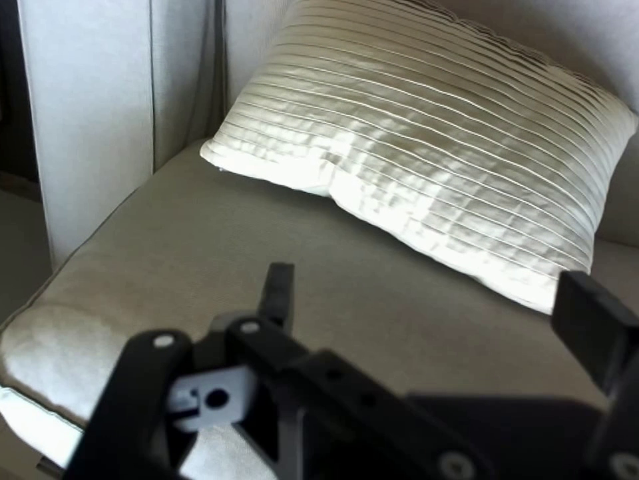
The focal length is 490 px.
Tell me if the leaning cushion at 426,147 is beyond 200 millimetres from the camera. yes
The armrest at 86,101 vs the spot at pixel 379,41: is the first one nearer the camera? no
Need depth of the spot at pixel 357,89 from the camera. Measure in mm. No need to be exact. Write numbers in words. four hundred seventy-five millimetres
